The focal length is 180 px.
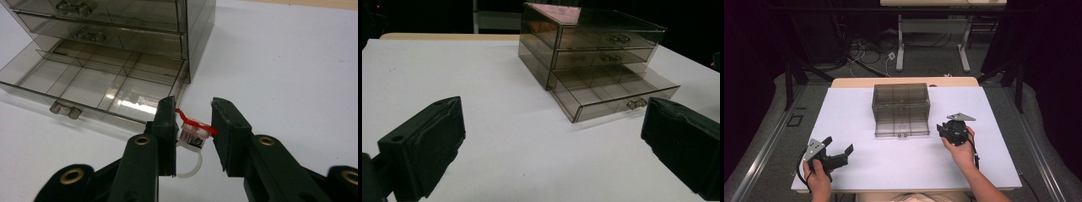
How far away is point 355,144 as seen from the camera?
0.167 m

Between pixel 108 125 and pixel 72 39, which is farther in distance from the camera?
pixel 72 39

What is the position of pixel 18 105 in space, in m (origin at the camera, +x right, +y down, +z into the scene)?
(-0.200, 0.006, 0.226)

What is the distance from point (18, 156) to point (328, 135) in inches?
12.13

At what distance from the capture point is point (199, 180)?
16.0cm

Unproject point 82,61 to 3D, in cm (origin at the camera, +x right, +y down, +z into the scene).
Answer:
(-13.6, -5.5, 25.8)

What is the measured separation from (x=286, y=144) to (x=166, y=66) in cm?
16.1

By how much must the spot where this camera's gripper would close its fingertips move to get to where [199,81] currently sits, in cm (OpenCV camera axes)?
(1.7, -2.9, 11.3)

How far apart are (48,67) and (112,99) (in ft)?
0.408

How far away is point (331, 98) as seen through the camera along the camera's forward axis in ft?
0.645

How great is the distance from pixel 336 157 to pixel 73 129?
25.9 cm

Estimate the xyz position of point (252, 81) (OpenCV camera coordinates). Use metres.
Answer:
(0.089, -0.023, 0.219)

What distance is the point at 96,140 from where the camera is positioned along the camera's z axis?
190 millimetres

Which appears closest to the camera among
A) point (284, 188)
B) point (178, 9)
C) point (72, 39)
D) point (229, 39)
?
point (284, 188)

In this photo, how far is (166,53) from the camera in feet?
0.631

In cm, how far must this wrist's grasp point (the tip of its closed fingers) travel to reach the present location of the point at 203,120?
8.5

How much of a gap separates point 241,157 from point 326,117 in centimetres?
16.5

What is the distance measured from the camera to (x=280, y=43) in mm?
253

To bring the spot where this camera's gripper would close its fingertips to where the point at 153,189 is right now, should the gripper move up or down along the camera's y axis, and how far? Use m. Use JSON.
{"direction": "down", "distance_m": 0.017}

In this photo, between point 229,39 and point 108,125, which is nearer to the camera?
point 108,125

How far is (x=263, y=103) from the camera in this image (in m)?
0.199

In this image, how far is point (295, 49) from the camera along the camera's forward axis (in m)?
0.243

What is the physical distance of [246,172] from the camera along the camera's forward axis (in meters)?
0.073

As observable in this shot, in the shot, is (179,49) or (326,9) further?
(326,9)

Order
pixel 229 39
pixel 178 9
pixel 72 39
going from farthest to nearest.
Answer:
pixel 229 39 > pixel 72 39 > pixel 178 9

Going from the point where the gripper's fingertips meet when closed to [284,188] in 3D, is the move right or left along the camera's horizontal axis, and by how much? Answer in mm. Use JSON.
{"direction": "right", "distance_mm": 19}

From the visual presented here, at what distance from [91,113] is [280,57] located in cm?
23.9
